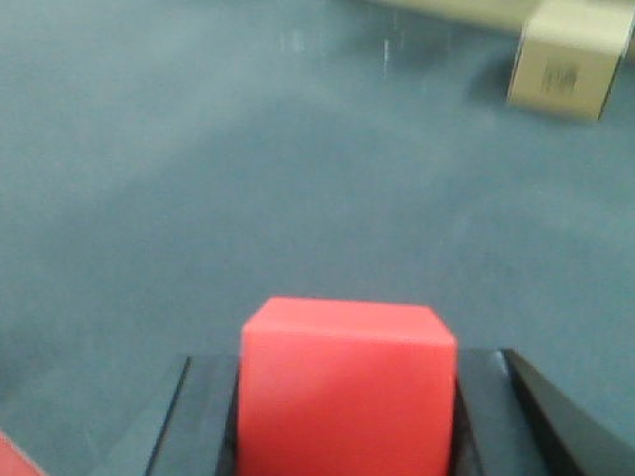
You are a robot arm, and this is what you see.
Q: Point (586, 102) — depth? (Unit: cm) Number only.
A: 73.1
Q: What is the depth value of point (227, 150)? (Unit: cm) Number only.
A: 67.6
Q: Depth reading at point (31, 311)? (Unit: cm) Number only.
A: 49.4
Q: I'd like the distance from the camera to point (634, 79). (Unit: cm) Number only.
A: 83.1
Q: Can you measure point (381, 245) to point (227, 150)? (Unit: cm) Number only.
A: 21.3
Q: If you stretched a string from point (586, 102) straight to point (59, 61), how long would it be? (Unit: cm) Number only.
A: 65.7
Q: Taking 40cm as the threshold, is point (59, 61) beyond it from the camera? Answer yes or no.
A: yes
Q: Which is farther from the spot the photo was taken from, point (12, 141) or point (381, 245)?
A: point (12, 141)
